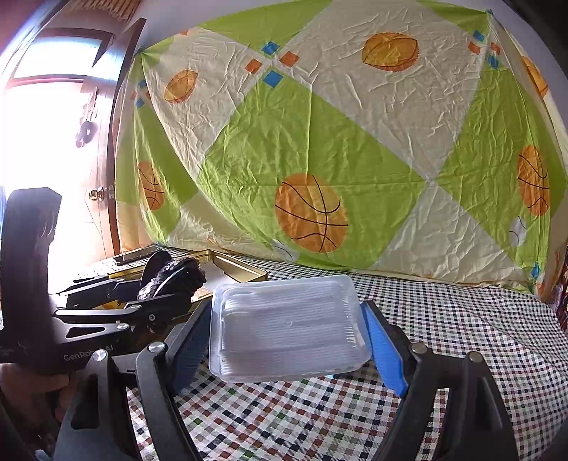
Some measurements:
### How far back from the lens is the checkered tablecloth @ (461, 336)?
21.6 cm

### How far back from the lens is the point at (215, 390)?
17.2 cm

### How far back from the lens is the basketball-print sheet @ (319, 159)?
39.9 cm

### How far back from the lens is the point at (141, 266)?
35.1 cm

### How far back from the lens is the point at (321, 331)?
10.1 cm

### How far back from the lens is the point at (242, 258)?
54.8 cm

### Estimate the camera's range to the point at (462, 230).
32.7 cm

